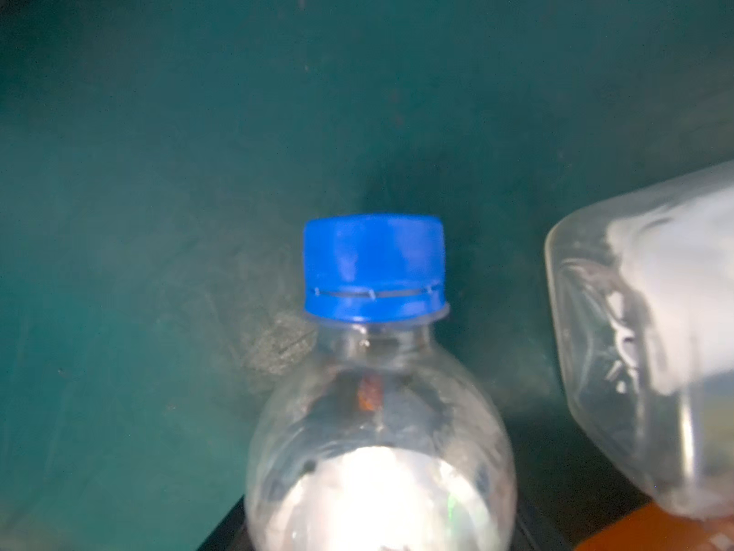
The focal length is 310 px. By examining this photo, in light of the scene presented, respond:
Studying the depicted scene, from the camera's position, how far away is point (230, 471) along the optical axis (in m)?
0.111

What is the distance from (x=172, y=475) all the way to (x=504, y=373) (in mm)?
126

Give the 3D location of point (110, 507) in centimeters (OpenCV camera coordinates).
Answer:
(-10.2, 8.6, 11.8)

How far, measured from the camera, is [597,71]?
84 millimetres

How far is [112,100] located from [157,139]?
0.051ft

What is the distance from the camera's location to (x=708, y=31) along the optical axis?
8.1cm

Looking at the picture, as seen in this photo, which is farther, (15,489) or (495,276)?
(15,489)

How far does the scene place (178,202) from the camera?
0.099 metres

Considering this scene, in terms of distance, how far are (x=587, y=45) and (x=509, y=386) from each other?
0.092 m

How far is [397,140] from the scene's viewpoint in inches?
3.59

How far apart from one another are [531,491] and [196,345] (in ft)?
0.415

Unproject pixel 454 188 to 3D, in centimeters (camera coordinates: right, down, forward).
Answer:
(2.6, -2.3, 9.2)

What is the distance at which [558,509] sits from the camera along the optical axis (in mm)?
103

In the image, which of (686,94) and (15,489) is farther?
(15,489)

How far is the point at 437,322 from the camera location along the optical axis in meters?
0.097

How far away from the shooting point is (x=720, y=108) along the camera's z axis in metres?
0.083

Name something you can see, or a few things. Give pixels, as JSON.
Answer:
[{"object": "blue cap", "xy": [375, 262]}]
